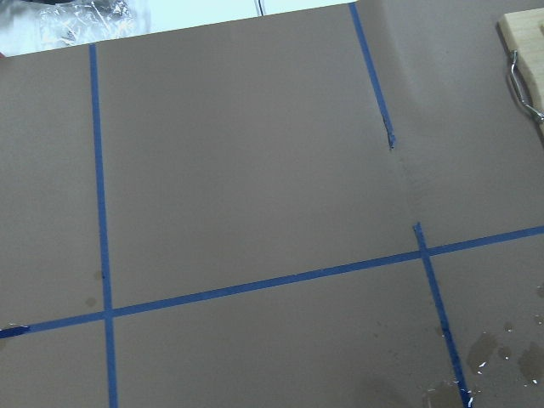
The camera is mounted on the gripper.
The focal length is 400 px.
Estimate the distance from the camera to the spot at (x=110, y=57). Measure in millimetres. 566 millimetres
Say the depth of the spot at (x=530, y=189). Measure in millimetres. 538 millimetres
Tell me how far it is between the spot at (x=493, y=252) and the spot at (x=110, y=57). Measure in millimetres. 588 millimetres
